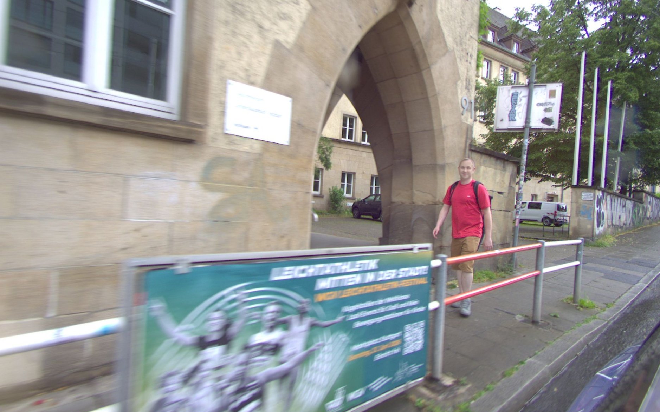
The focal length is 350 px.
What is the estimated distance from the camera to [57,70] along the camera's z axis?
7.89ft

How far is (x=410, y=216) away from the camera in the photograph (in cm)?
584

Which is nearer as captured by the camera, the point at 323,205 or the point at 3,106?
the point at 3,106

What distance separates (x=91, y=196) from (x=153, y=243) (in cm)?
52

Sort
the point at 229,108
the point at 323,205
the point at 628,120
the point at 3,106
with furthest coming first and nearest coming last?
the point at 323,205 → the point at 628,120 → the point at 229,108 → the point at 3,106

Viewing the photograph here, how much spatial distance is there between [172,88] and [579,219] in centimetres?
1286

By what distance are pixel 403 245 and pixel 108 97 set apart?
15.2 ft

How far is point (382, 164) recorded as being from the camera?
658cm

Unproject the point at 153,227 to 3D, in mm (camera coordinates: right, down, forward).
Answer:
(-1354, 156, 2663)

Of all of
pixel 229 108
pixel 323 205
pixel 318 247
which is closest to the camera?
pixel 229 108

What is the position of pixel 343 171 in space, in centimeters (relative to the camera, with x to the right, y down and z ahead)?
(99, -240, 2470)

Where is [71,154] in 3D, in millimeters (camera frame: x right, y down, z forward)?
(-1723, -331, 2306)

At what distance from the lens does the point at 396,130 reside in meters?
6.01

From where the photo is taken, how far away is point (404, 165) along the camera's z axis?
235 inches

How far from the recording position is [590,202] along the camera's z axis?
11.4m

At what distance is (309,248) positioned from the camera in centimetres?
522

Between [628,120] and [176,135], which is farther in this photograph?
[628,120]

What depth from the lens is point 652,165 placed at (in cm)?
1932

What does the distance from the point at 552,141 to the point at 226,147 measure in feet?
64.0

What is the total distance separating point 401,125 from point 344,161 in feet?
60.4

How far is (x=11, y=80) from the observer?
2258mm

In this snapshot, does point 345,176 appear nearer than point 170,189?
No

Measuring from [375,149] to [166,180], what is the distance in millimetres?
4588
